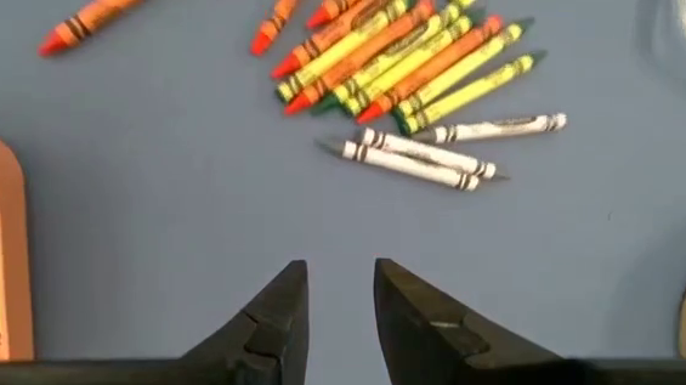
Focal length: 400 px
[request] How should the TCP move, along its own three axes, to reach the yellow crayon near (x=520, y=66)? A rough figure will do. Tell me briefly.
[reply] It's 11 cm right, 6 cm up and 13 cm forward.
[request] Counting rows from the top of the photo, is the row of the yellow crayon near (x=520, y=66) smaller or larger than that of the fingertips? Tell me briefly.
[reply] The row number is smaller for the yellow crayon near (x=520, y=66).
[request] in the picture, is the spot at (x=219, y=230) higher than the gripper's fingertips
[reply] Yes.
